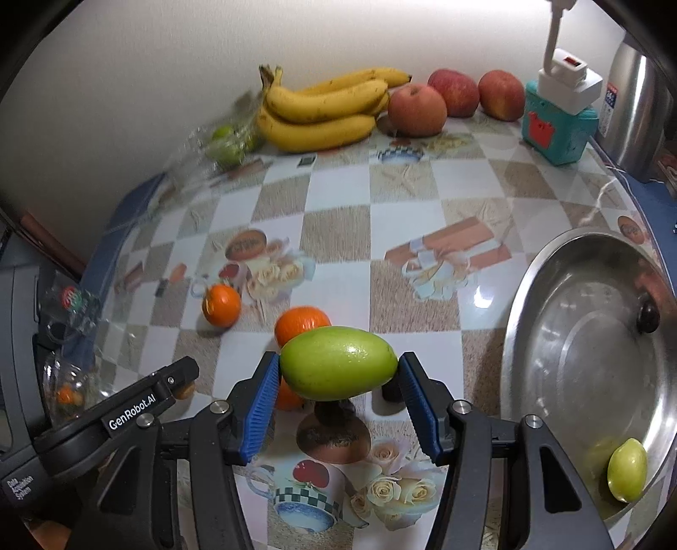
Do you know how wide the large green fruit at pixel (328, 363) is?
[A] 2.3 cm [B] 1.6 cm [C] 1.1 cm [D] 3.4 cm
[D] 3.4 cm
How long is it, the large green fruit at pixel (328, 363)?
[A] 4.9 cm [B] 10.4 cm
[A] 4.9 cm
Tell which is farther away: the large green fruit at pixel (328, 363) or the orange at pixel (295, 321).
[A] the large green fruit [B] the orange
[B] the orange
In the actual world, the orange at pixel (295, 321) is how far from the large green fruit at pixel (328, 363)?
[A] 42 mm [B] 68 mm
[B] 68 mm
